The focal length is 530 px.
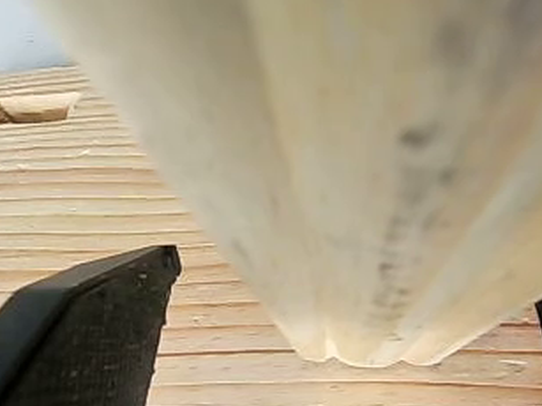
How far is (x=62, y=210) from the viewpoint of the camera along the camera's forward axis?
189 mm

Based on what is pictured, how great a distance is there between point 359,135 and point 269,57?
12 mm

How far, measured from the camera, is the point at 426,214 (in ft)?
0.207

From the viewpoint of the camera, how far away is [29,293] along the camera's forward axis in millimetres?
74

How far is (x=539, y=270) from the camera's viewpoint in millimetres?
71

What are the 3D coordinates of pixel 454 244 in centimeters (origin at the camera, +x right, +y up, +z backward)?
(2.4, -0.5, -6.7)

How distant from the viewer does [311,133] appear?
58 millimetres

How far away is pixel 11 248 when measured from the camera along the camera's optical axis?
18.5 cm

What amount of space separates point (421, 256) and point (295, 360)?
79 millimetres

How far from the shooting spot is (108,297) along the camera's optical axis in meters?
0.079

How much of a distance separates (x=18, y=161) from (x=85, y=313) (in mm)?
152

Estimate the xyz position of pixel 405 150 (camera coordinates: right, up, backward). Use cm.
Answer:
(1.4, 0.6, -5.6)

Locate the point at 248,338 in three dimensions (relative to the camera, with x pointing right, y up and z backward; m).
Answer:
(-0.006, -0.037, -0.145)

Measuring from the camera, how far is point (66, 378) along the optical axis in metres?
0.068

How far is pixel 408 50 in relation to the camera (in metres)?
0.048
